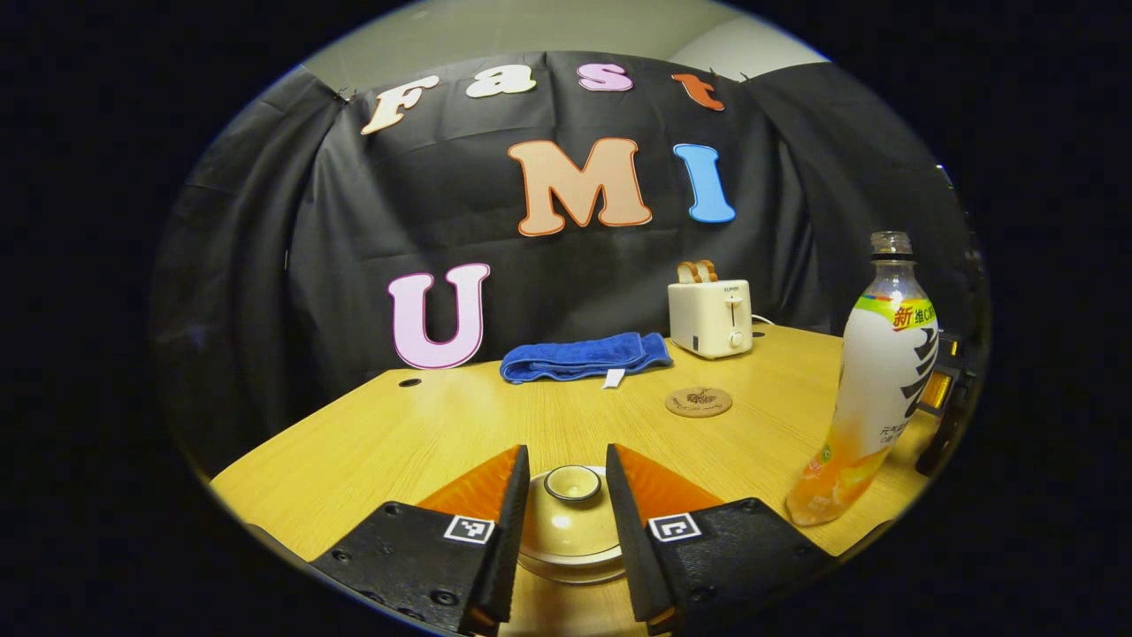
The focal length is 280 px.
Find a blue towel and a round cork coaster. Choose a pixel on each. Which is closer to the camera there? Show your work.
Blue towel: pixel (563, 361), depth ≈ 54.7 cm
Round cork coaster: pixel (697, 401), depth ≈ 32.9 cm
Depths: 32.9 < 54.7
Answer: round cork coaster
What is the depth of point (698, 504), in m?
0.078
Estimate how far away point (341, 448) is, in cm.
24.5
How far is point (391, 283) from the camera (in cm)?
66.9
